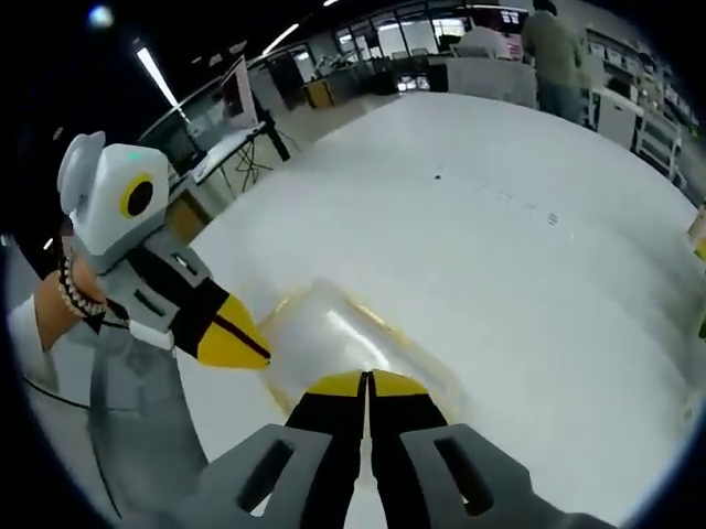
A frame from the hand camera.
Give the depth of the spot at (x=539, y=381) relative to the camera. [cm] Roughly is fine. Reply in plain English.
The distance between the lens and the spot at (x=539, y=381) is 16 centimetres.
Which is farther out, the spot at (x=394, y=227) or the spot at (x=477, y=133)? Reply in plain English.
When the spot at (x=394, y=227) and the spot at (x=477, y=133) are compared by camera distance, the farther is the spot at (x=477, y=133).
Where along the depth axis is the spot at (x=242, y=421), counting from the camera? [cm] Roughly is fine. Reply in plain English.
The camera sees the spot at (x=242, y=421) at a depth of 22 centimetres.
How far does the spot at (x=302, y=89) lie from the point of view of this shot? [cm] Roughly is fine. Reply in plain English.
The spot at (x=302, y=89) is at a depth of 407 centimetres.
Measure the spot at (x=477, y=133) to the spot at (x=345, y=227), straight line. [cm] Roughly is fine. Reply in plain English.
A string stretched from the spot at (x=477, y=133) to the spot at (x=345, y=227) would measure 41 centimetres.
